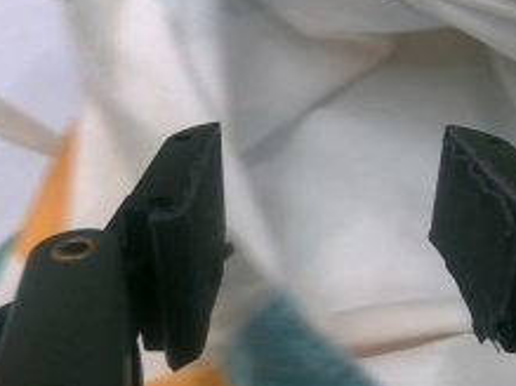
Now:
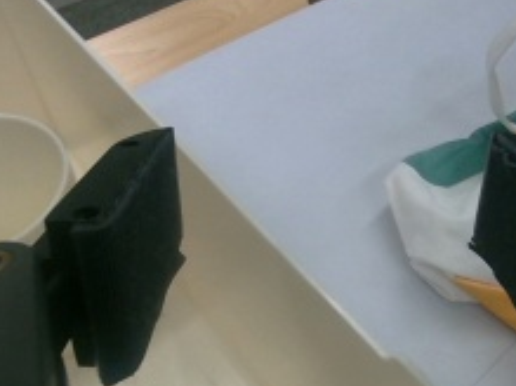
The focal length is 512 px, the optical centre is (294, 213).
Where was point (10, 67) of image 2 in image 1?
out of view
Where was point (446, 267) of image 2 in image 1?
out of view
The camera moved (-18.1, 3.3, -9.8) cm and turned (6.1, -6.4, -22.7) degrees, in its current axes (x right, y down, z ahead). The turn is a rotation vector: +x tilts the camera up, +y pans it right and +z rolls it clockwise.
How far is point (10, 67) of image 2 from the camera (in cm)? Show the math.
Match in image 1: out of view, so can't triangulate
Depth by eye: about 28.3 cm
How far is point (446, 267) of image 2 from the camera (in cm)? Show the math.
Match in image 1: out of view, so can't triangulate
Depth by eye: about 26.1 cm
